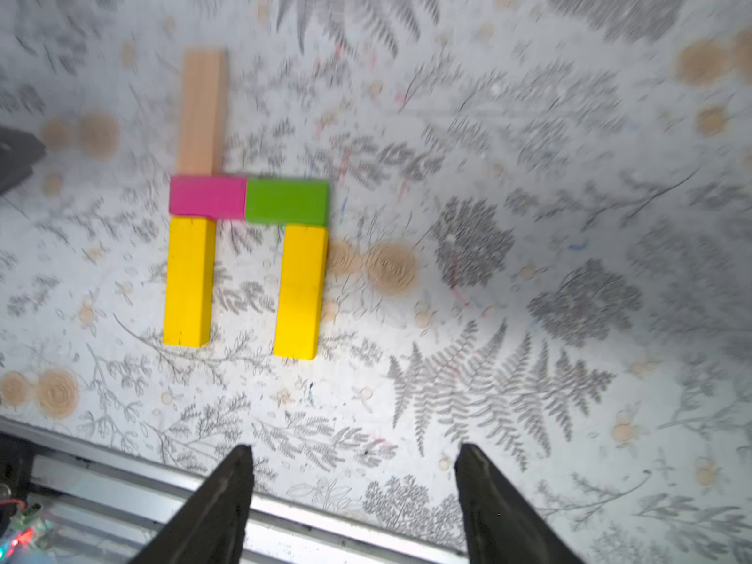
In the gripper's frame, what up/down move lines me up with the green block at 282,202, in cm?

3.2 up

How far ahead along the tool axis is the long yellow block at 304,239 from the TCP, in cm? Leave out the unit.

15.7

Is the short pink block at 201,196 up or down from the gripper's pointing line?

up

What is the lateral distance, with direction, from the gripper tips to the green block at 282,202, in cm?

5.6 to the left

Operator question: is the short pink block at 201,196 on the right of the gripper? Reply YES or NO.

NO

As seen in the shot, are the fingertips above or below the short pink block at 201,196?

below

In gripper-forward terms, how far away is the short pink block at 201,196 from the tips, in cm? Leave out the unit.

17.8

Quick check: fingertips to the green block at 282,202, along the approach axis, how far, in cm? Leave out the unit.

17.1

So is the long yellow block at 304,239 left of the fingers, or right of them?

left

